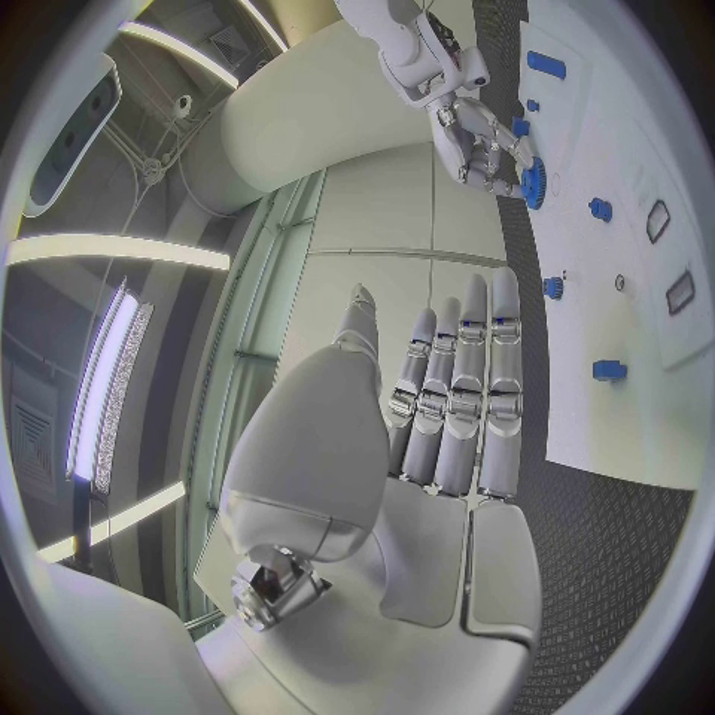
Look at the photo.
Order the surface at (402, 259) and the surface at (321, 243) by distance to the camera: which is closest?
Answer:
surface at (402, 259)
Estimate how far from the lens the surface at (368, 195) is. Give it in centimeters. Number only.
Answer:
114.2
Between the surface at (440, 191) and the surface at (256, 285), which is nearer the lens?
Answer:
surface at (440, 191)
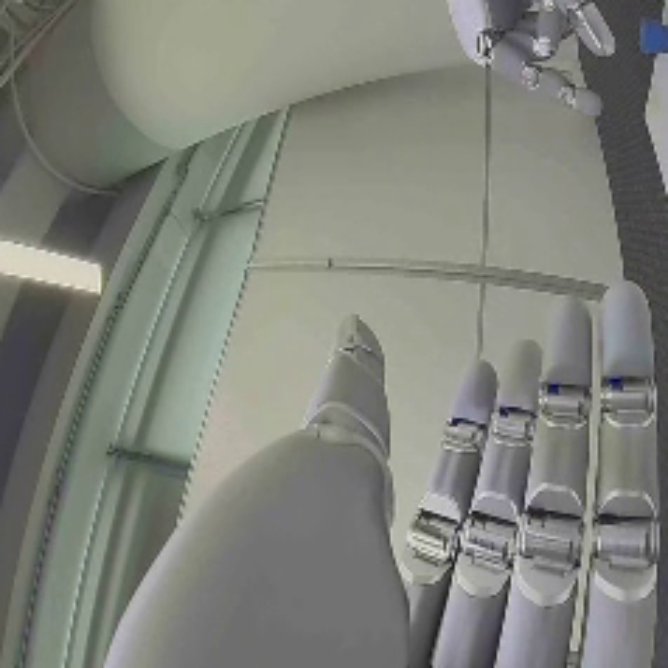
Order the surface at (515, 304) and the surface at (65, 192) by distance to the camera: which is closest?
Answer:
surface at (515, 304)
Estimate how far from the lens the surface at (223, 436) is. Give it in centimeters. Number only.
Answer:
114.3
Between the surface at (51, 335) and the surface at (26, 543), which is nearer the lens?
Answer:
surface at (26, 543)
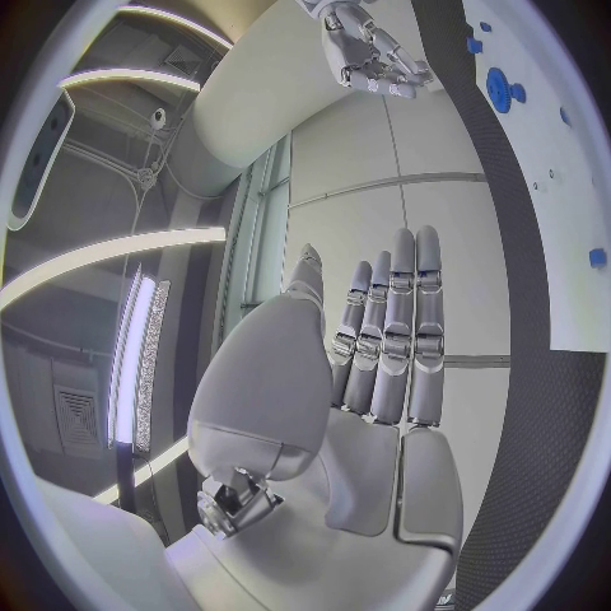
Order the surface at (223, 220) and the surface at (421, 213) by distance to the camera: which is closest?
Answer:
surface at (421, 213)
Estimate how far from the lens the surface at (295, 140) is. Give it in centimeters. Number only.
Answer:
122.1
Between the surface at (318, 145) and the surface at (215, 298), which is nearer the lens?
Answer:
surface at (318, 145)
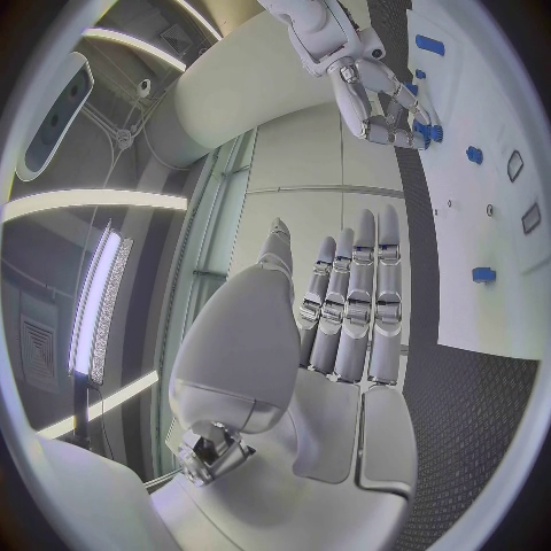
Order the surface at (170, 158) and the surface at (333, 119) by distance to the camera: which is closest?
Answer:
surface at (333, 119)
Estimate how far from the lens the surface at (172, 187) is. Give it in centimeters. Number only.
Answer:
144.7
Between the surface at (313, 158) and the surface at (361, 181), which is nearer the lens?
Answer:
surface at (361, 181)
